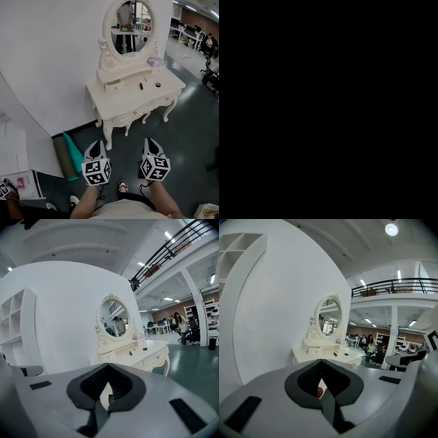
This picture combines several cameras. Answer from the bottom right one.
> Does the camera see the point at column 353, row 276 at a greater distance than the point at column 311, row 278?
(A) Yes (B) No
A
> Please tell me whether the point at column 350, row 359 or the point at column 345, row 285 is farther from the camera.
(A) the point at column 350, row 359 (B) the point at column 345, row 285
B
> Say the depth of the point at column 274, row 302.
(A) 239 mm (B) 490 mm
B
